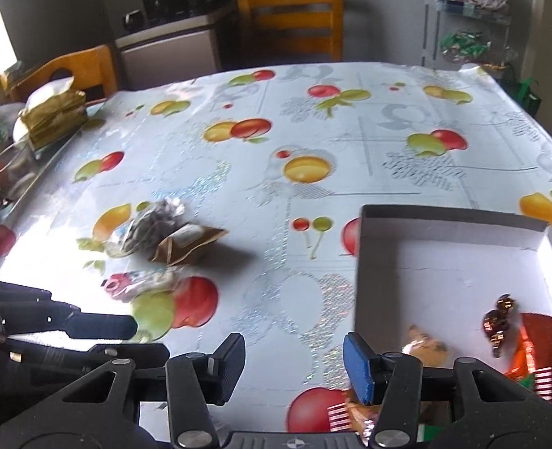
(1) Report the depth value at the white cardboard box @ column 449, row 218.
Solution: Roughly 269 mm.
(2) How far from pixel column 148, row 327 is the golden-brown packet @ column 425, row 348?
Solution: About 223 mm, straight-line.
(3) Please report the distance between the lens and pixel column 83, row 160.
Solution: 510 mm, roughly.
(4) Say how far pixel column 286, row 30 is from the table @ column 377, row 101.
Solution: 1005 mm
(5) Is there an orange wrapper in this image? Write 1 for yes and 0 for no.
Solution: 1
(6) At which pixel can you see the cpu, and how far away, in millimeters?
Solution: I can't tell, because I don't see any cpu.
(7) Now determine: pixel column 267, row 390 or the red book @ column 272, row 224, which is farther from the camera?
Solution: I can't see the red book here.
